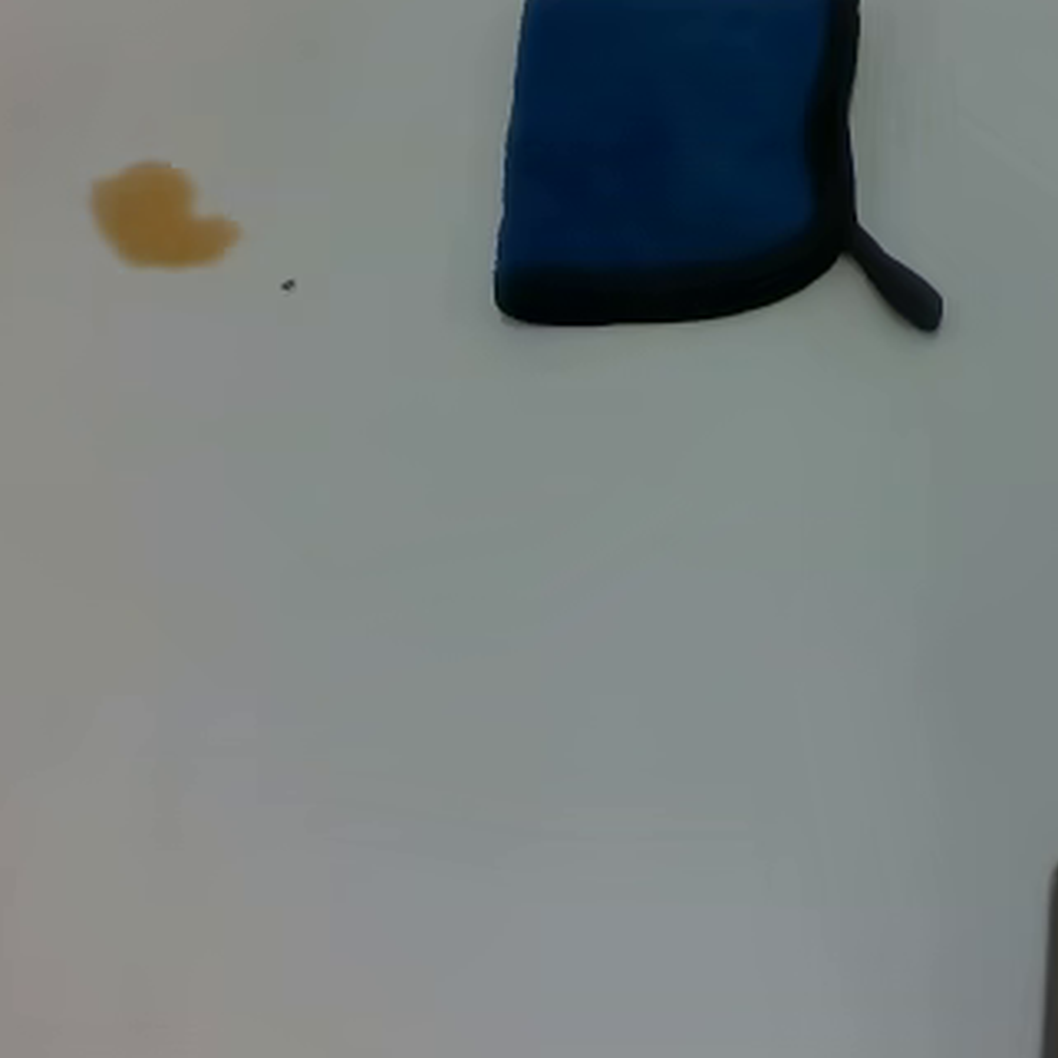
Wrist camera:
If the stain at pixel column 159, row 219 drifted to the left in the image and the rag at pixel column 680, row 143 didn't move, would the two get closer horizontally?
no
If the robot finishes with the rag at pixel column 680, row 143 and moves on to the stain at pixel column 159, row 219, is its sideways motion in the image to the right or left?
left
